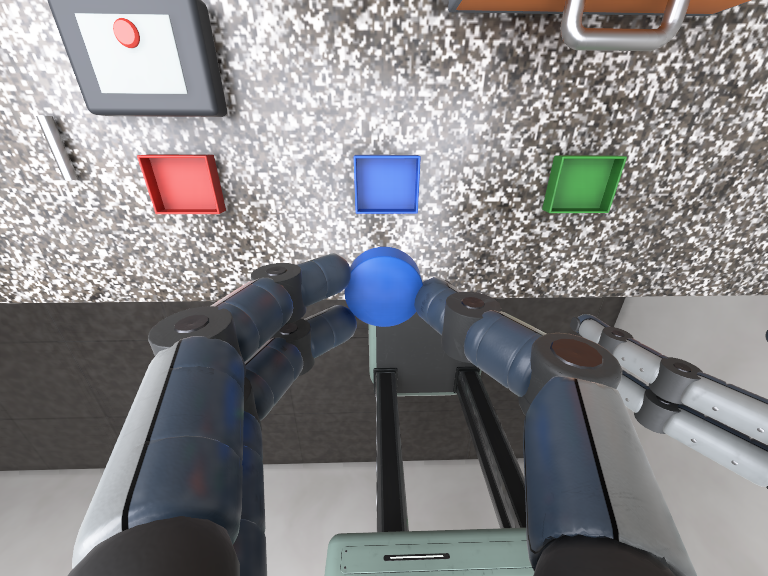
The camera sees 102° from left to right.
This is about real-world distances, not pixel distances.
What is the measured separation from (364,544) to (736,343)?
132.5 centimetres

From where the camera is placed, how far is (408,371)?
1.307 metres

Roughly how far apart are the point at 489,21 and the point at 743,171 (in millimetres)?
342

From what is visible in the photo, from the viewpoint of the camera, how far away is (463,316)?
9.9 centimetres

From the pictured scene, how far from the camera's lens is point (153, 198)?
0.334 metres

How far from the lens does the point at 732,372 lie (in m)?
1.036

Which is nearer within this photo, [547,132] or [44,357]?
[547,132]

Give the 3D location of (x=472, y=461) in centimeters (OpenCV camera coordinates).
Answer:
(56.5, 110.7, 197.2)

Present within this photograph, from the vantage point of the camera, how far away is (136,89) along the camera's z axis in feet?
0.910

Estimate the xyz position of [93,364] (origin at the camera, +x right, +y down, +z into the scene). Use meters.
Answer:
(-1.471, 0.387, 1.565)

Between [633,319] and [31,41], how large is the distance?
6.267ft

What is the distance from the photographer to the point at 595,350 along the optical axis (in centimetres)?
8.0

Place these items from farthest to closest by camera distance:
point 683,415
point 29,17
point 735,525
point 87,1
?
point 735,525 → point 29,17 → point 87,1 → point 683,415

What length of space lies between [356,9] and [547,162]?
0.245 meters

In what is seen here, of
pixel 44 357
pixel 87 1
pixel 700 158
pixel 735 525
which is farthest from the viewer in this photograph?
pixel 44 357

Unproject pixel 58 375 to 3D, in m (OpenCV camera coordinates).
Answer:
(-1.674, 0.450, 1.590)

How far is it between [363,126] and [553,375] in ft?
1.047

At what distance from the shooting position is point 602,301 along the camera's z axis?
148.4cm

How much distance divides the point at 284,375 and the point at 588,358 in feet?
0.284

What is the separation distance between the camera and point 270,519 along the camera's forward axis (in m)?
1.672

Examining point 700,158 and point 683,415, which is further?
point 700,158

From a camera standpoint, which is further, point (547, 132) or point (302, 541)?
point (302, 541)

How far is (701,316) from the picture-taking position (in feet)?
3.717
